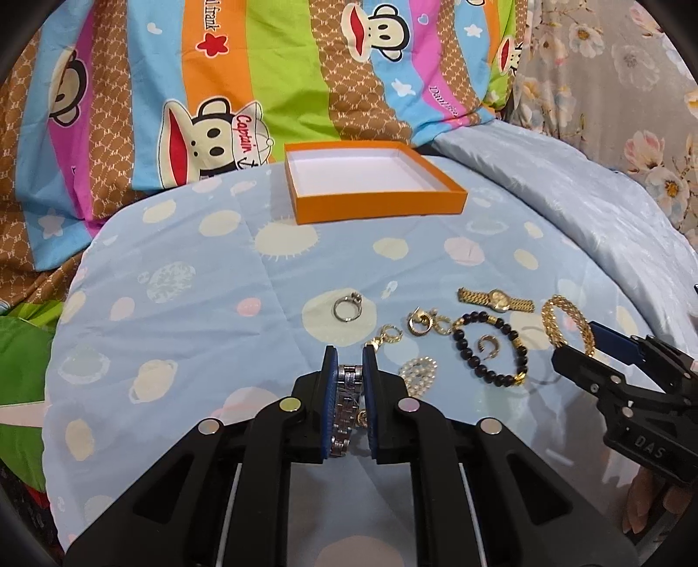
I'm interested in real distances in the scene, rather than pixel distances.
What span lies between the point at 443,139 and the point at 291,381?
53.8 centimetres

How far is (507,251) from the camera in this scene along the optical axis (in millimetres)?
266

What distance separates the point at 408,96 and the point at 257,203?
1.563ft

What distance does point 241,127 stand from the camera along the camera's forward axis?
403 mm

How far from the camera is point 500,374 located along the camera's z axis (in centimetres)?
15.6

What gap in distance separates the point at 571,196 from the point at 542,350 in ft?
1.284

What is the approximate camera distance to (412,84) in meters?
0.519

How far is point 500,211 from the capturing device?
33.6 centimetres

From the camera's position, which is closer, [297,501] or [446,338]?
[297,501]

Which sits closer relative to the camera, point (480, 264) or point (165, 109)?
point (480, 264)

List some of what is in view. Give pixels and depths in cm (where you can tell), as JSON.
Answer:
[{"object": "colourful monkey-print quilt", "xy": [218, 87], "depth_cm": 34.5}, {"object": "silver link bracelet", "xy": [349, 401]}, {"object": "floral fabric", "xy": [611, 66]}, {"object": "silver ring", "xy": [348, 306]}, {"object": "pale blue folded cover", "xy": [589, 210]}, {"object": "empty orange box", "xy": [375, 203], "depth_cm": 27.3}]

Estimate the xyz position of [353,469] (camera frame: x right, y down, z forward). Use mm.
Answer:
(3, 100, 121)

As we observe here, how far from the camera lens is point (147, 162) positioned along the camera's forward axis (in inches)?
13.12

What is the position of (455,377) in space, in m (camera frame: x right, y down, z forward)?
(0.071, 0.062, 0.162)

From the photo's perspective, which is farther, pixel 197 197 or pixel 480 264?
pixel 197 197

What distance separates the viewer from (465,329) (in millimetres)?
190

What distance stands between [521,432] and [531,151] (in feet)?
2.413

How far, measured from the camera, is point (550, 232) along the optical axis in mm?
315
